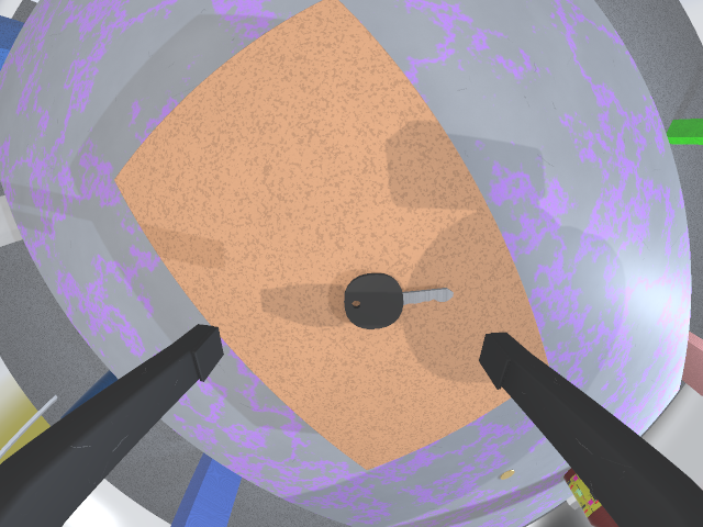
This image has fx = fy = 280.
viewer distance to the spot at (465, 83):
135 mm.
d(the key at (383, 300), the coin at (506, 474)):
318 mm.
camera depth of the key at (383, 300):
127 mm.
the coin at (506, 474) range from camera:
236 mm.
